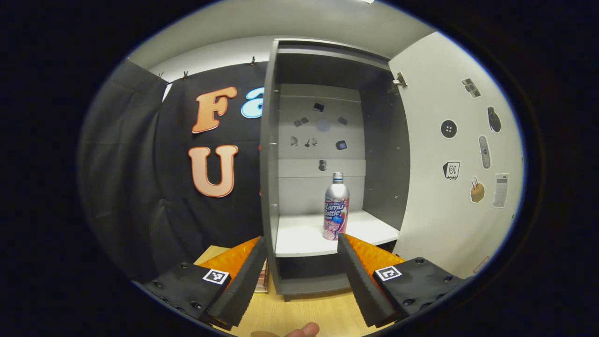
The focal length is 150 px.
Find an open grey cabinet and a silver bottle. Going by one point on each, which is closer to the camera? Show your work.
Open grey cabinet: pixel (269, 187), depth ≈ 29.2 cm
Silver bottle: pixel (336, 206), depth ≈ 35.4 cm
Compare the depths: 29.2 < 35.4
Answer: open grey cabinet
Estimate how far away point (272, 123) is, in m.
0.307
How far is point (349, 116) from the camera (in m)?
0.597
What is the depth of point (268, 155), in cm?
27.4
